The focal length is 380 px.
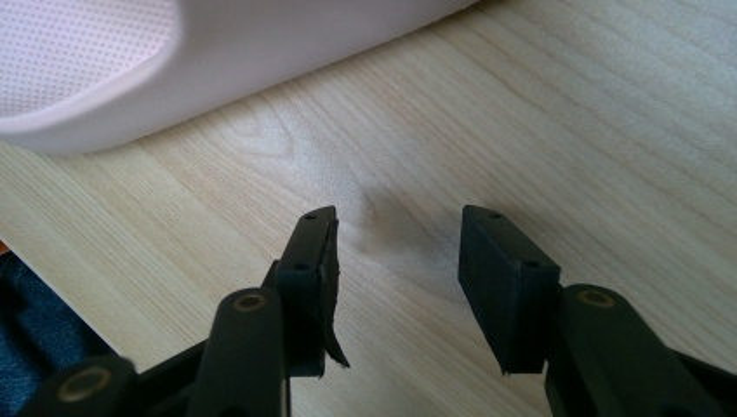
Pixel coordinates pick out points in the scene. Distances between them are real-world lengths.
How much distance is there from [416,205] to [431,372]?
0.056 meters

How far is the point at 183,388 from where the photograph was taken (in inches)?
2.50

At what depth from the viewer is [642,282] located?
104 millimetres

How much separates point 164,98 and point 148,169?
43 millimetres

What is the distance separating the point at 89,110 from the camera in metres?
0.111

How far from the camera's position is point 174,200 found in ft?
0.459

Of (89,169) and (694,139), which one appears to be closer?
(694,139)

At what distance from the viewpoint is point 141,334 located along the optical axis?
0.503 feet

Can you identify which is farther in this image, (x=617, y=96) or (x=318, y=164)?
(x=318, y=164)

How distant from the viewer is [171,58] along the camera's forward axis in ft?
0.309

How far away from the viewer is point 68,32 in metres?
0.105

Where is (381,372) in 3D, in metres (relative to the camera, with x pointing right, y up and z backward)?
(0.005, -0.056, -0.128)

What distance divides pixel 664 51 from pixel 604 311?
0.245 feet

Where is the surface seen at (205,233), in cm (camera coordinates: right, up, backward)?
(-5.9, -0.9, -13.8)

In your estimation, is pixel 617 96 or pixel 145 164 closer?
pixel 617 96

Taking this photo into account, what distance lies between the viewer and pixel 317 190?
0.125 m

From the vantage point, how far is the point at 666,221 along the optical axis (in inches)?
3.95

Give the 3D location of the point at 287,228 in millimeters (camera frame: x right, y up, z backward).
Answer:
(-27, -7, -130)

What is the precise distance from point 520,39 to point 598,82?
2.4 cm

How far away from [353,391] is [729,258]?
117 mm

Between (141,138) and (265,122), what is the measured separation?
0.169 ft
